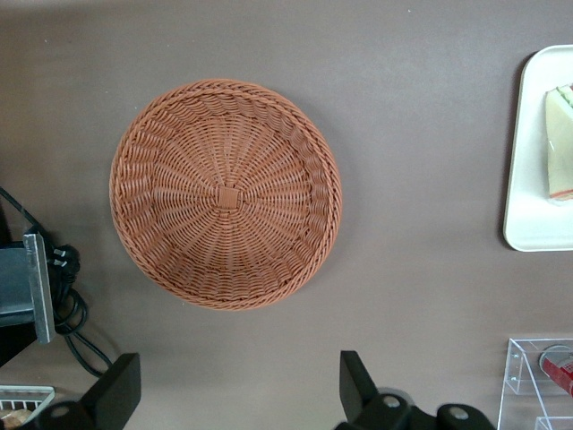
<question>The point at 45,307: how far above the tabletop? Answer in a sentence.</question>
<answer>The point at 45,307 is 0.072 m above the tabletop.</answer>
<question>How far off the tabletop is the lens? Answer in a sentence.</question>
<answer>The lens's height over the tabletop is 0.476 m.</answer>
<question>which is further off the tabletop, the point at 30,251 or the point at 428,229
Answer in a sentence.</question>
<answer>The one that's higher is the point at 30,251.</answer>
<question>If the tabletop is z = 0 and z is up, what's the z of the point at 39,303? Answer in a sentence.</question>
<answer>The point at 39,303 is 0.075 m above the tabletop.</answer>
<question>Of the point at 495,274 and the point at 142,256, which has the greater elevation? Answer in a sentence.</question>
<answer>The one that's higher is the point at 142,256.</answer>
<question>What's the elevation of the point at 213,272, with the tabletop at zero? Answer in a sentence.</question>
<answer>Measured up from the tabletop, the point at 213,272 is at 0.017 m.</answer>
